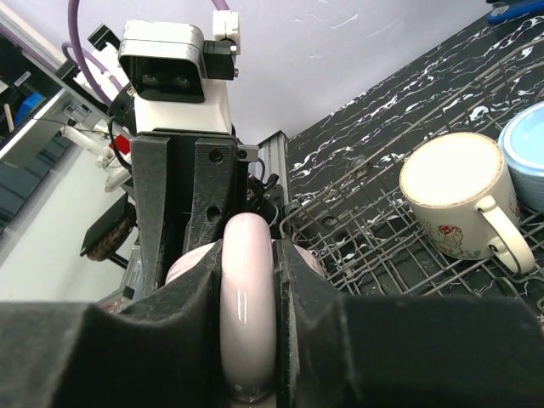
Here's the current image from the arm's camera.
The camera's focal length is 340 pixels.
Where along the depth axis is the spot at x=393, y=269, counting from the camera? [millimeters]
Approximately 454 mm.
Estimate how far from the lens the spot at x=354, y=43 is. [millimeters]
That's 734 mm.
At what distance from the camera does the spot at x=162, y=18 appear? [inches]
Roughly 27.0 in.
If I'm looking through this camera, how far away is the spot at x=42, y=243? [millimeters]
Estimated at 2020 mm.
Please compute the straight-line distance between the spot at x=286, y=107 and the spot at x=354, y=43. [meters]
That's roughly 0.213 m.
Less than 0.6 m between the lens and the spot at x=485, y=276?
Yep
